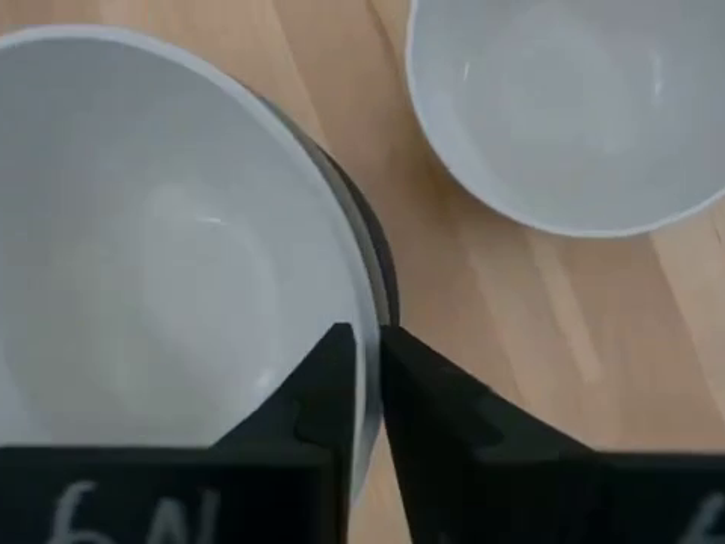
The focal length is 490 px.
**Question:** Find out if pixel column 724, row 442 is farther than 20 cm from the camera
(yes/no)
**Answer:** yes

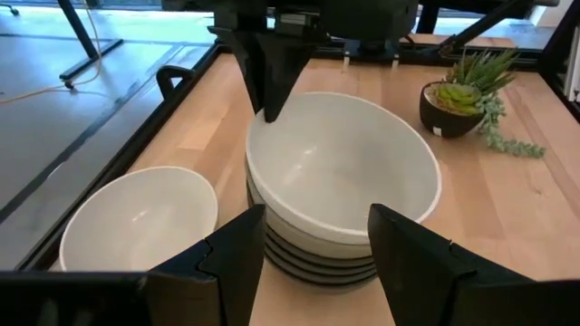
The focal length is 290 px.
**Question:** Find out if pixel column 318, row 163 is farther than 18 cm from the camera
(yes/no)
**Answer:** yes

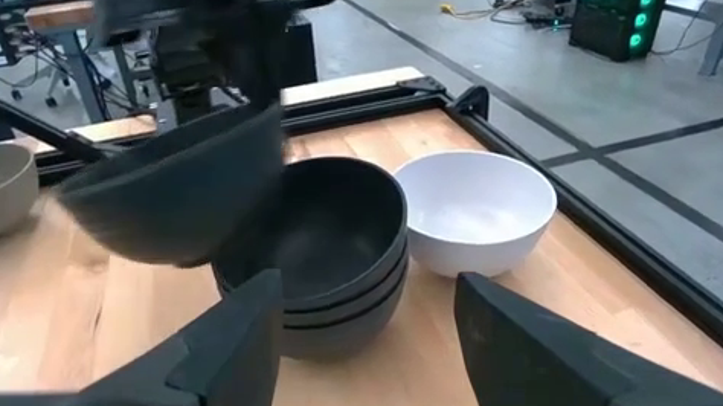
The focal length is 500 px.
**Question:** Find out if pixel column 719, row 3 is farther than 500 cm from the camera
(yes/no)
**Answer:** no

